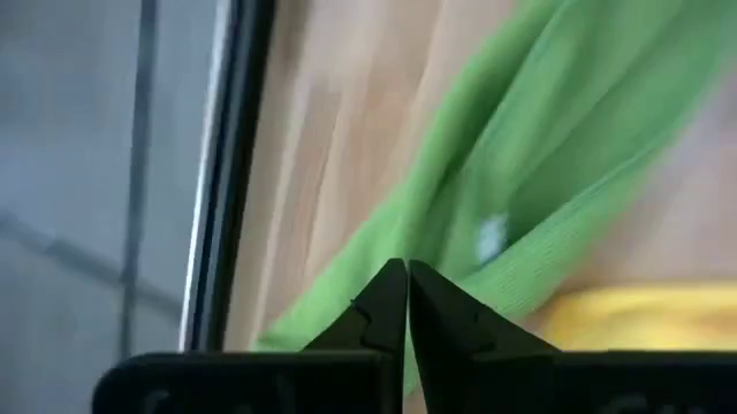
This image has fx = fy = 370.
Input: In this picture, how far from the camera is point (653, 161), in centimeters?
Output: The depth is 16.4 cm.
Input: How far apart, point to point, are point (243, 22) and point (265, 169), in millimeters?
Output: roughly 87 mm
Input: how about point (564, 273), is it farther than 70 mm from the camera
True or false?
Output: True.
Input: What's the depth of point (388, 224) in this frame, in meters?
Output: It's about 0.203 m away.
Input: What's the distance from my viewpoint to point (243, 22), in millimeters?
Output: It's 212 mm away.
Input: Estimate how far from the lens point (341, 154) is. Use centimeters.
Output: Roughly 22.1 cm.
